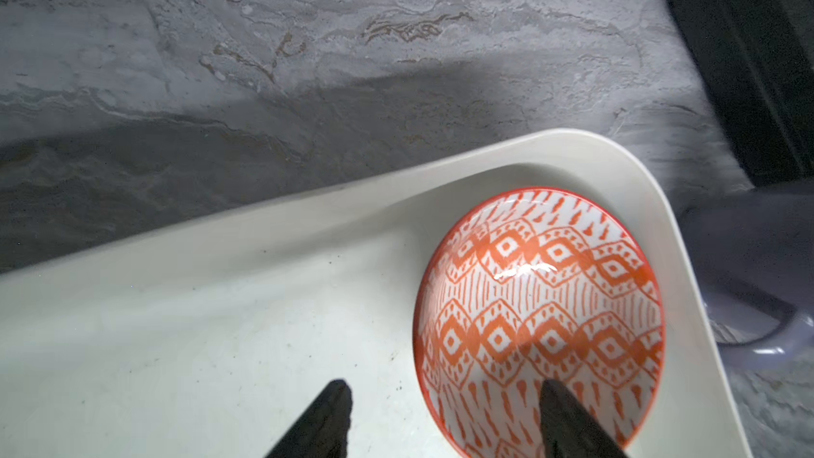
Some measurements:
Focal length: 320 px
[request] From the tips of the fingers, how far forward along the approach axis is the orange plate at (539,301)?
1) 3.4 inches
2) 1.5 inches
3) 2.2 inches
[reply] 1
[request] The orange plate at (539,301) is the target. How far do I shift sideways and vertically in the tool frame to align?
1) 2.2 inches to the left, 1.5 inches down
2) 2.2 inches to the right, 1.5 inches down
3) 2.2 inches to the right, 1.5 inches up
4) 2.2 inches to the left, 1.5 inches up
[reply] 2
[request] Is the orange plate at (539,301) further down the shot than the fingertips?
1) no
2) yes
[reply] 1
